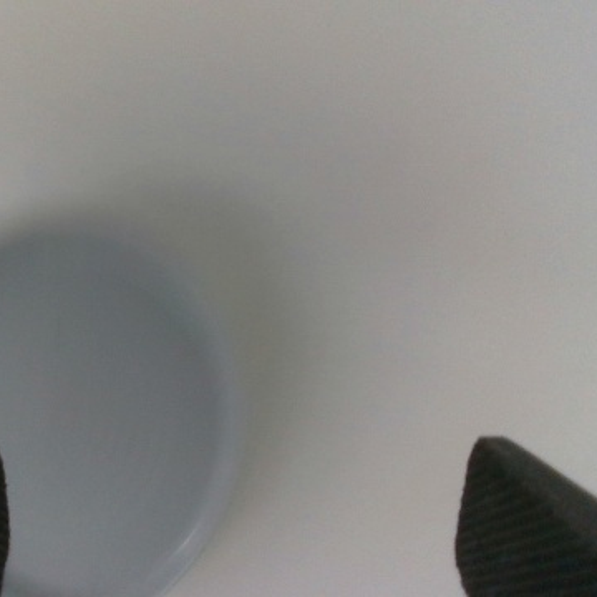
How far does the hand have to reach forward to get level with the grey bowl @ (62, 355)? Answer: 264 mm
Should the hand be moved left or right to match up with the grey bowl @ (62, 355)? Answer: left
